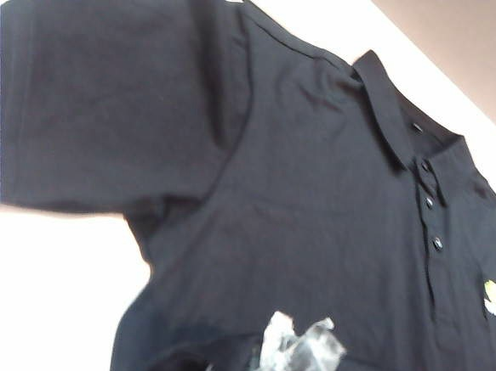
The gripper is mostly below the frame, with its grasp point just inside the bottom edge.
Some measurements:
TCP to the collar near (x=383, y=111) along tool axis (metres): 0.307
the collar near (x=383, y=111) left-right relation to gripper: right
